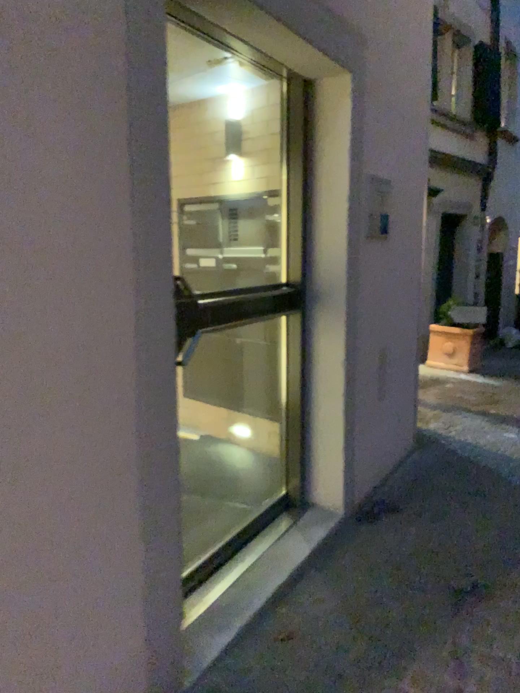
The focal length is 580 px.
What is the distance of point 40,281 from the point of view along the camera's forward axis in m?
1.15

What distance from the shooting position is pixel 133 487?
1449mm

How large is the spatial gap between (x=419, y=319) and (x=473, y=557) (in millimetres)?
1742

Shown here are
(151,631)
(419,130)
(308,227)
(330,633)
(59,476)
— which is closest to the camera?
(59,476)

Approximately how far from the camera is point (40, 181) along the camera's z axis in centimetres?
113

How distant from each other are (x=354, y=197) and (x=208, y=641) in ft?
6.36

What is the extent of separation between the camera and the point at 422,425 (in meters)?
4.70

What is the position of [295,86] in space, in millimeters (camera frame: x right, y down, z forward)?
(162, -1128, 2613)

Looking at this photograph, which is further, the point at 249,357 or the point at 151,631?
the point at 249,357

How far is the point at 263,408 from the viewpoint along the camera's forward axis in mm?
3037

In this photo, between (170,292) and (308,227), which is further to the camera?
(308,227)

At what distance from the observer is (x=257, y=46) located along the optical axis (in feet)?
7.18

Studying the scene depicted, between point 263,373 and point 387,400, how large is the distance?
80cm

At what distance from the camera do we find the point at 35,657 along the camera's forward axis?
1.20 metres

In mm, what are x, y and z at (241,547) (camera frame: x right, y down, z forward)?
(-77, 894, 2510)

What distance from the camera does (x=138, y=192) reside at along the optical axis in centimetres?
139

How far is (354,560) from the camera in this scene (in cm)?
255

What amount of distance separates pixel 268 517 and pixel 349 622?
28.3 inches

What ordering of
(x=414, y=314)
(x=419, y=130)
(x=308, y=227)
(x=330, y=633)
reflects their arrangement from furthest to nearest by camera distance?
(x=414, y=314) → (x=419, y=130) → (x=308, y=227) → (x=330, y=633)

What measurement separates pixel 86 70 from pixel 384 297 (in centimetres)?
220

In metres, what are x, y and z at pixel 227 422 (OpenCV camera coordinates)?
(-0.22, 0.57, 4.02)

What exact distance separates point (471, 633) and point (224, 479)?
5.29 ft
